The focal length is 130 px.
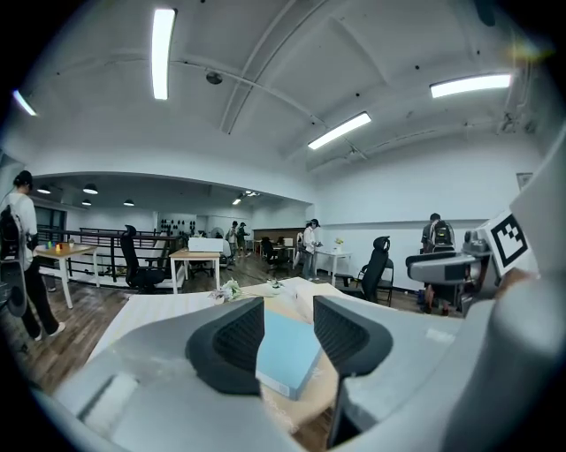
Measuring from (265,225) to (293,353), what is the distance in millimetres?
5967

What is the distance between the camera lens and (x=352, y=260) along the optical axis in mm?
3090

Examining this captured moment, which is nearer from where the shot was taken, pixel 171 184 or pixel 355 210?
pixel 355 210

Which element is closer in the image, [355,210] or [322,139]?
[322,139]

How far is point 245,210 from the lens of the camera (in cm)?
583.5

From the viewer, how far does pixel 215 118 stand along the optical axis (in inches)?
83.22

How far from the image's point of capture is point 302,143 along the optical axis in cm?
277.6

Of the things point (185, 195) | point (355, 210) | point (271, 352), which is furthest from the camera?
point (185, 195)

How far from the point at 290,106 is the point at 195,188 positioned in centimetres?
485.1

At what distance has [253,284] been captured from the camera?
9.033 ft

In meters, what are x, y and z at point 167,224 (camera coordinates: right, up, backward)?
(-5.005, 0.239, -4.496)

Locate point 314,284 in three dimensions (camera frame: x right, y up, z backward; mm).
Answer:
(203, -409, -952)

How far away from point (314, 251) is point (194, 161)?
328.0cm

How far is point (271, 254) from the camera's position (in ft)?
12.03

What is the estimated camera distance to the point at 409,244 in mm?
2105

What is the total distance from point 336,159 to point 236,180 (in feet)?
7.98

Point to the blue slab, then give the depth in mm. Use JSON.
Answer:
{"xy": [287, 353], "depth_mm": 273}

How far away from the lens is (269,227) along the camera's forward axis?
606.5 cm
